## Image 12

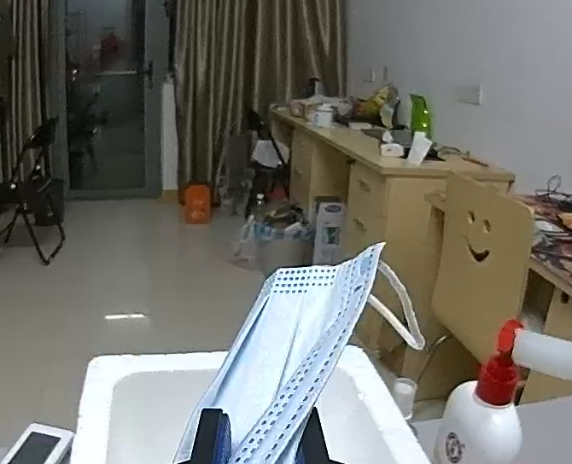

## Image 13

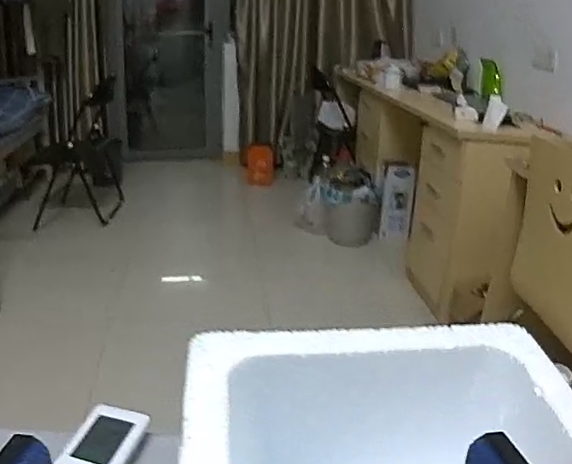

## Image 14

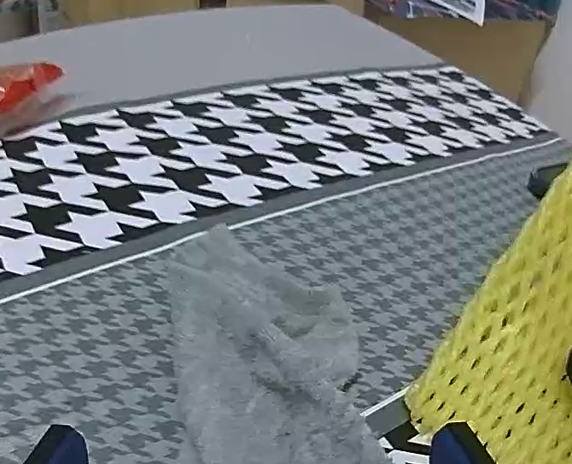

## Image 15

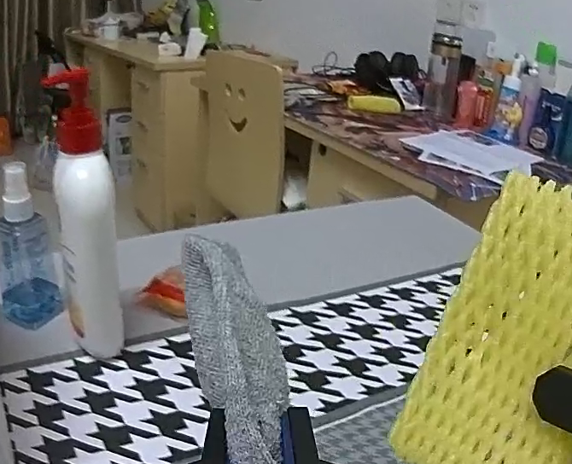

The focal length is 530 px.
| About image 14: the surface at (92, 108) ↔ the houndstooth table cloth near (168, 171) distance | 0.08 meters. |
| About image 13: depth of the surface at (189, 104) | 3.73 meters. |
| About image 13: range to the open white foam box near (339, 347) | 0.24 meters. |
